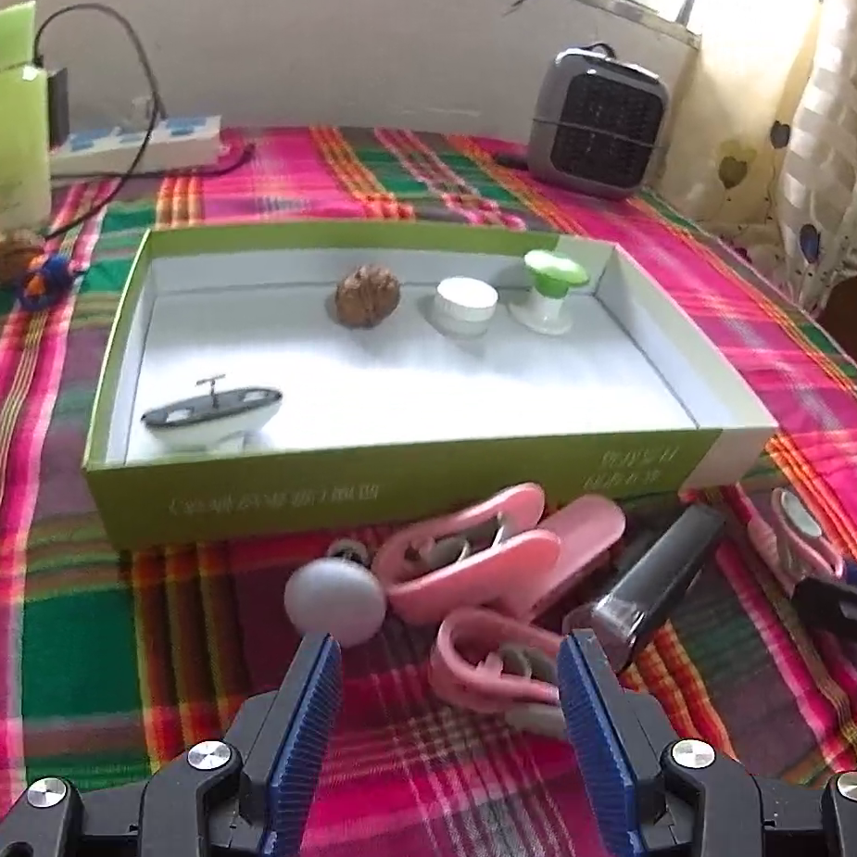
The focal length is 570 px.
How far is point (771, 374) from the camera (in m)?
0.304
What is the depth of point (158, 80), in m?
0.409
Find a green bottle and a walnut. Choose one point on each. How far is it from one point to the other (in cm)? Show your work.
Green bottle: pixel (18, 151), depth ≈ 21.6 cm
Walnut: pixel (368, 294), depth ≈ 22.4 cm
Offset in the image plane ≈ 25.1 cm
Depth offset = 22.4 - 21.6 = 0.8 cm
Distance = sqrt(offset in the image plane^2 + depth offset^2) = sqrt(25.1^2 + 0.8^2) = 25.1 cm
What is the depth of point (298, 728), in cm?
8.5
